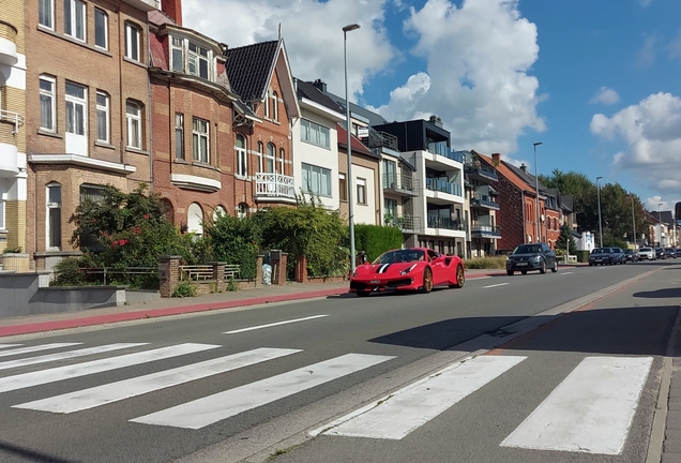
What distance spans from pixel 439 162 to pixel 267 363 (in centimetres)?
4911

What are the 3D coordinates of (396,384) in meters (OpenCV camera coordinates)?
(0.58, 1.58, 6.97)

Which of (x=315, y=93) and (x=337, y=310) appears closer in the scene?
(x=337, y=310)

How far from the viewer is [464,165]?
64562mm

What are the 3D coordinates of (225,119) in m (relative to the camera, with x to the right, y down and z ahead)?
(-5.06, -4.92, 29.52)

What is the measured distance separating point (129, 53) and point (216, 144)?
17.3 ft

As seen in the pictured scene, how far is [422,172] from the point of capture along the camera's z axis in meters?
52.7

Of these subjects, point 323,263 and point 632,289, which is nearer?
point 632,289

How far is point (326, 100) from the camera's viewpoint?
4162cm

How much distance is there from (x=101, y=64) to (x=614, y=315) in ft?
61.9

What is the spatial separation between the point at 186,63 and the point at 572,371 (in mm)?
23232

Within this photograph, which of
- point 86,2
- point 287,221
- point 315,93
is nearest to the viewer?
point 86,2

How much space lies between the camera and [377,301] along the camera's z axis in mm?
17234

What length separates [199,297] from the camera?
2025 centimetres

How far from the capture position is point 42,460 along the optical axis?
4.68 m

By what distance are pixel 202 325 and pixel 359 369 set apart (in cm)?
595

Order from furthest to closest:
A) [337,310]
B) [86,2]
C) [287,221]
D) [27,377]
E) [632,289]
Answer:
[287,221], [86,2], [632,289], [337,310], [27,377]

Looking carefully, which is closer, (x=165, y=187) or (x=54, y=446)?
(x=54, y=446)

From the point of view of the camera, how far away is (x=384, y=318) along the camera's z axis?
42.5ft

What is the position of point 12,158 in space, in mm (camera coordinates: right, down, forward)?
(-9558, -2136, 19562)

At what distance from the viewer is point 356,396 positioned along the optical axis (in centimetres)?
650

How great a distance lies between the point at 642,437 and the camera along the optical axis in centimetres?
489

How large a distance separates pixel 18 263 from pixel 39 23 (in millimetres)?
7671
